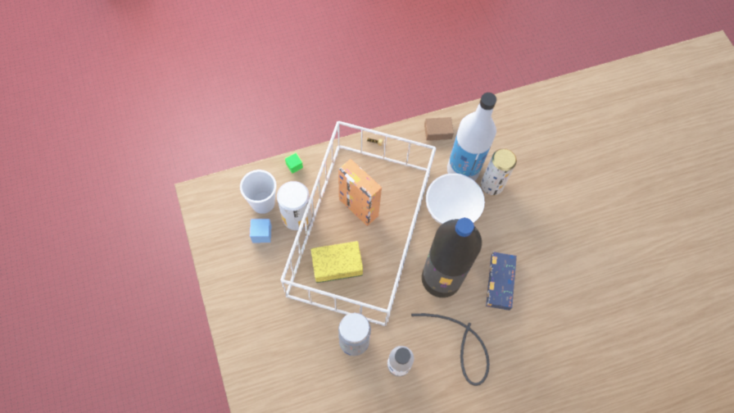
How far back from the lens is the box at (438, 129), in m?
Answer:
1.54 m
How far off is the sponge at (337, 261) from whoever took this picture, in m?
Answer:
1.39 m
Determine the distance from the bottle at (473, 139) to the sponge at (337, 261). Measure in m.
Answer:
0.38 m
